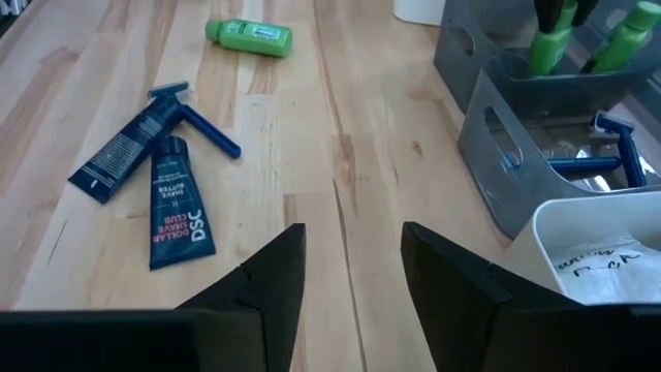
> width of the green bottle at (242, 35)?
1.3 in.
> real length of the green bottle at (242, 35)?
4.0 in.
